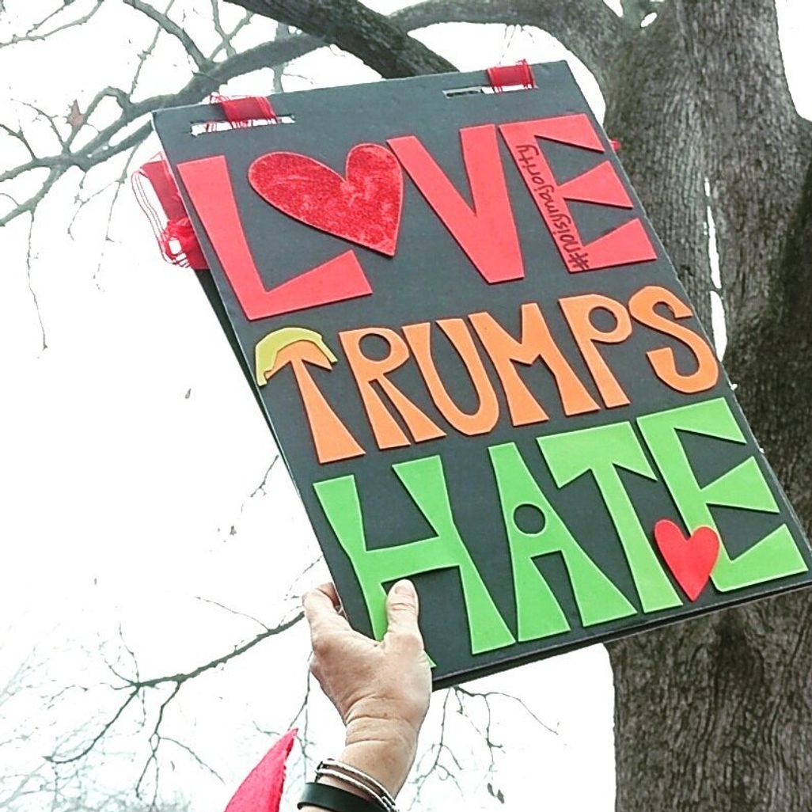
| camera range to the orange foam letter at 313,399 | 1.30 m. |
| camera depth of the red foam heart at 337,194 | 1.43 m. |
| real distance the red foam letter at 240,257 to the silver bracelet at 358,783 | 0.50 m. |
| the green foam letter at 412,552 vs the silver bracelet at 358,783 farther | The green foam letter. |
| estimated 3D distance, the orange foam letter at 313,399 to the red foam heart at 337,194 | 0.23 m. |
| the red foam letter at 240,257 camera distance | 1.37 m. |
